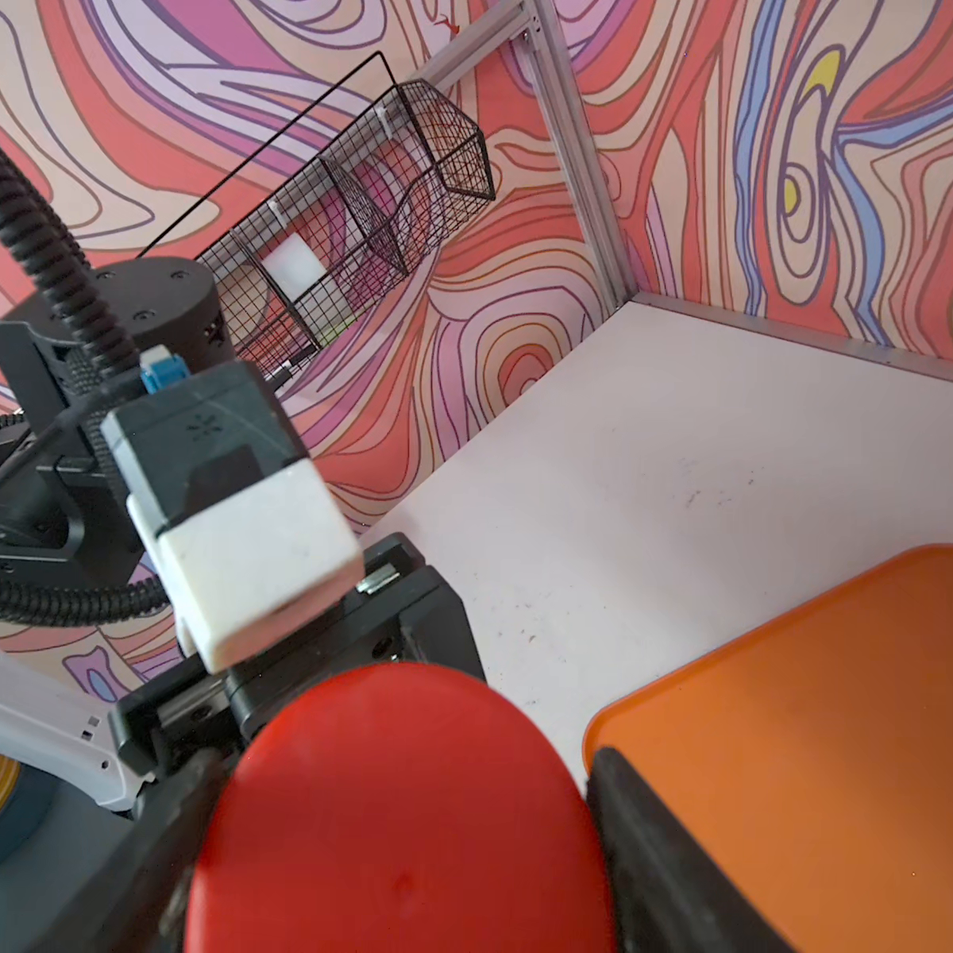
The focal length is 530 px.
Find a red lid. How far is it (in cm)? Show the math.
Location: (403, 828)
Opposite edges: (217, 808), (586, 808)
Apparent size = 586 − 217 = 369 px
Actual size ≈ 5.6 cm
Distance = focal length × actual size / apparent size = 530 × 5.6 / 369 = 8.0 cm
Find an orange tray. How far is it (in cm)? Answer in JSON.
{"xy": [927, 762], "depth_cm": 32.3}
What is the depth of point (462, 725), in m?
0.09
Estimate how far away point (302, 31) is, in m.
0.58
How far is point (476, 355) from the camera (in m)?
0.81
